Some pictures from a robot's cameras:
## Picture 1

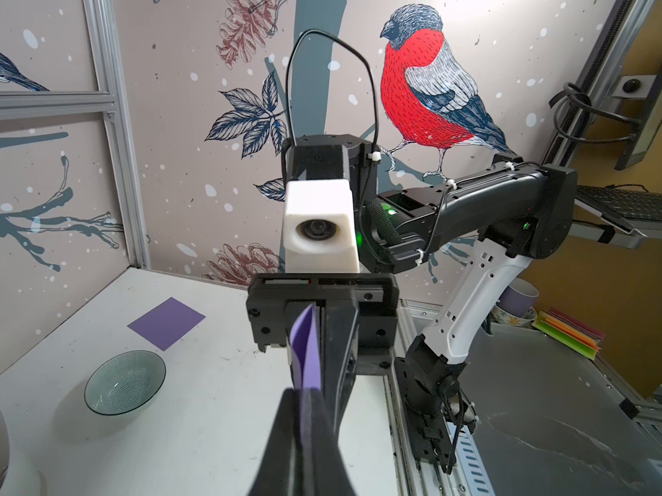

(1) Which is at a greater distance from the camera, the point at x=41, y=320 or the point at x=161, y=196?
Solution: point at x=161, y=196
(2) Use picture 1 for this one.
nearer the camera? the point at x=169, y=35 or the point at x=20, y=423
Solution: point at x=20, y=423
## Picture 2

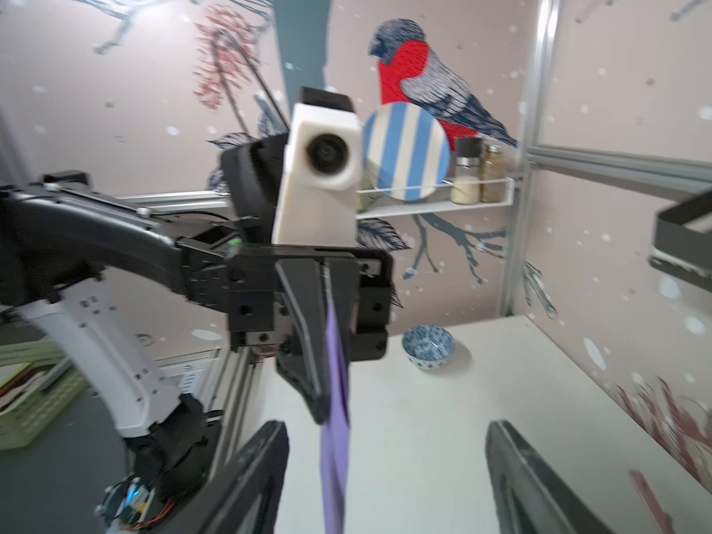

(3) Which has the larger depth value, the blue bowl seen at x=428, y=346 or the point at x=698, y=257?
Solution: blue bowl seen at x=428, y=346
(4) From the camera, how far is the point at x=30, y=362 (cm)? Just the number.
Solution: 73.0
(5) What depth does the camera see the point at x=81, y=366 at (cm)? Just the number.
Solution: 39.4
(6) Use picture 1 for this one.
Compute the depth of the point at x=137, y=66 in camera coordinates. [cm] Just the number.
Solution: 59.3
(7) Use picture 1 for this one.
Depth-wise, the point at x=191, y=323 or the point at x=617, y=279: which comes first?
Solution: point at x=191, y=323
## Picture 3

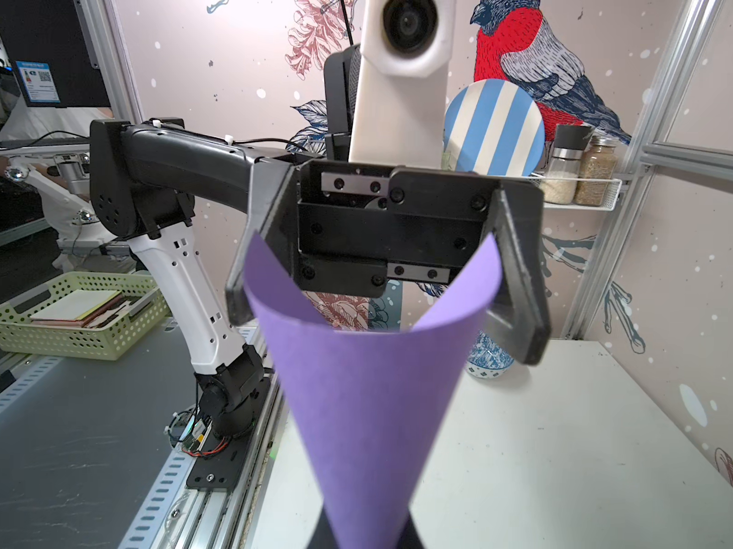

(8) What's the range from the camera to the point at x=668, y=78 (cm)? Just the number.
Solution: 56.9
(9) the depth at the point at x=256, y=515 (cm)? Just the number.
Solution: 42.5
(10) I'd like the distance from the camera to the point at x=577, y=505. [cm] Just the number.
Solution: 44.9
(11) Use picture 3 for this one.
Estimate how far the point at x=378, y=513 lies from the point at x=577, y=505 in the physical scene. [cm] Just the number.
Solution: 56.7
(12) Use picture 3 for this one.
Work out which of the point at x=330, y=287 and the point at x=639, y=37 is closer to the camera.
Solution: point at x=330, y=287
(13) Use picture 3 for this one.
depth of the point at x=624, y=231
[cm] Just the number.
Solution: 68.8
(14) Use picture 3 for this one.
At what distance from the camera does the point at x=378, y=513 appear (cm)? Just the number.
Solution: 5.2
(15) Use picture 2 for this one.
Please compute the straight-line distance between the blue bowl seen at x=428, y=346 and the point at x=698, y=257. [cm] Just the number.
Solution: 50.4
